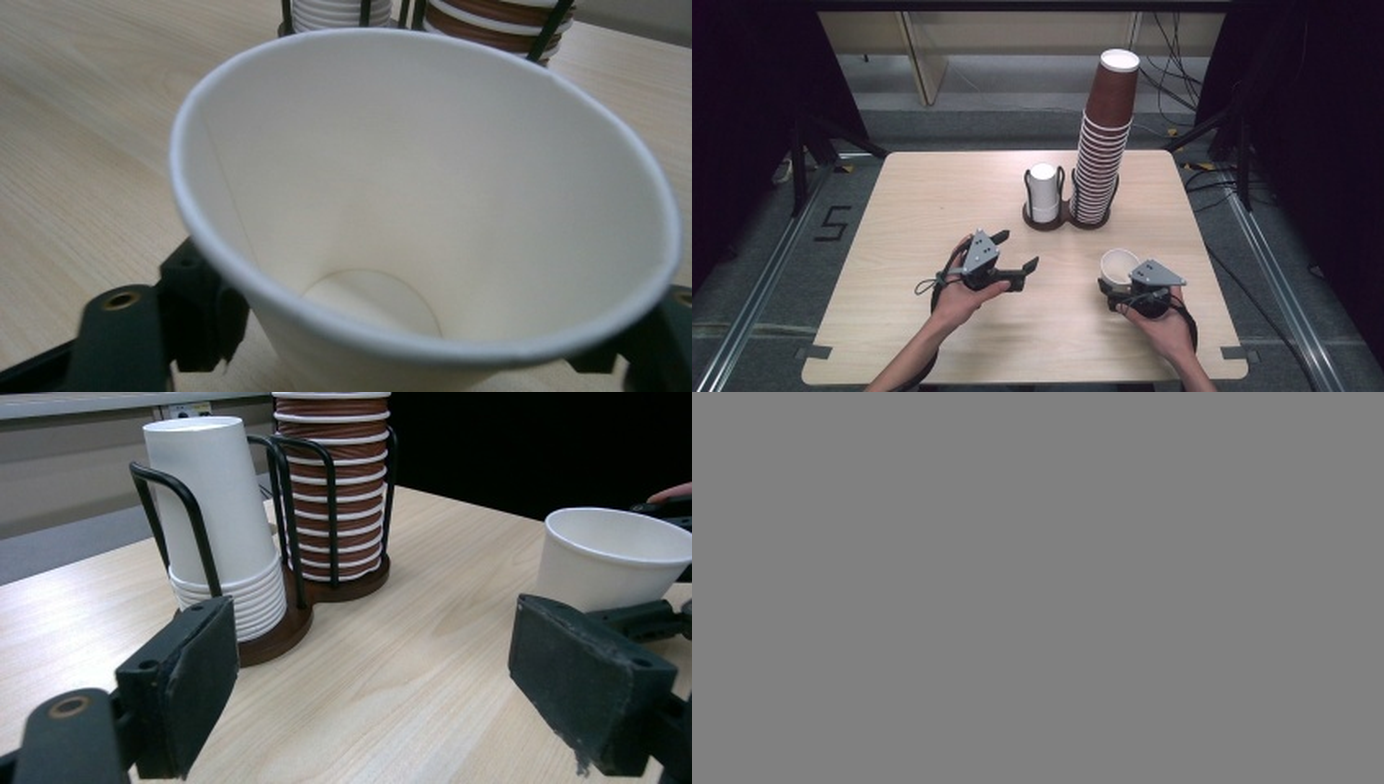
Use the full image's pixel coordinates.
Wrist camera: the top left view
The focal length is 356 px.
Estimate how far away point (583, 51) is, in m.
0.32
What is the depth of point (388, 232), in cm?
10.8
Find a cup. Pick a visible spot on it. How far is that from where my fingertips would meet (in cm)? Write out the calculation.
Where the fingertips would meet: pixel (373, 216), depth ≈ 11.2 cm
Cup: pixel (425, 213), depth ≈ 9.9 cm
Ahead = object depth - fingertip depth = 9.9 - 11.2 = -1.3 cm
Right of the fingertips ≈ 1.3 cm
Down from the fingertips ≈ -0.2 cm
Distance = √(ahead² + right² + down²) = √((-1.3)² + 1.3² + (-0.2)²) = 1.8 cm
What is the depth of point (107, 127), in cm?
19.9
